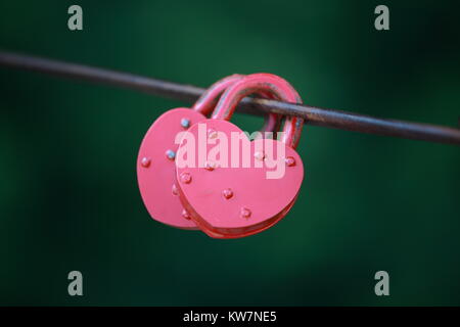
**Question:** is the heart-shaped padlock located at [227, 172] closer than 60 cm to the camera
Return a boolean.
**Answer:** true

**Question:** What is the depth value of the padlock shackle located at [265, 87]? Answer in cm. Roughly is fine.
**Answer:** Depth: 35 cm.

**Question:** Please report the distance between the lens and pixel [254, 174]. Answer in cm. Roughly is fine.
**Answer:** The camera is 33 cm from pixel [254, 174].

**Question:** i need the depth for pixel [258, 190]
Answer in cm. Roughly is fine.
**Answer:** Close to 33 cm.

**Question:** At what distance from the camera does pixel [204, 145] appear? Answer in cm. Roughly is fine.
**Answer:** Somewhere near 32 cm.

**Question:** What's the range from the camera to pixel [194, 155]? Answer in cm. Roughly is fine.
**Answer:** Pixel [194, 155] sits about 32 cm away.

